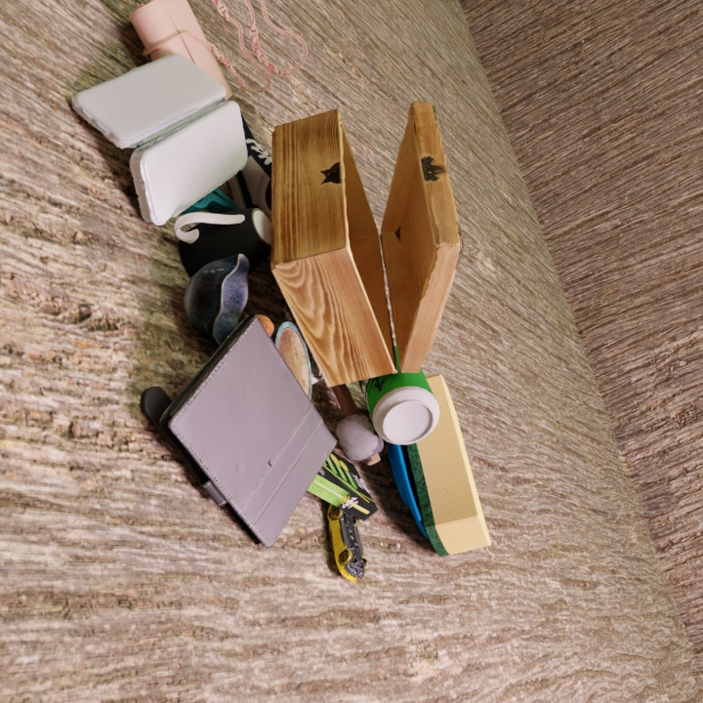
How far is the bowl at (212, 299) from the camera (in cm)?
103.2
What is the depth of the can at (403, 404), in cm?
120.1
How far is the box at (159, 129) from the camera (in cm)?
107.0
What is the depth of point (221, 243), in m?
1.033
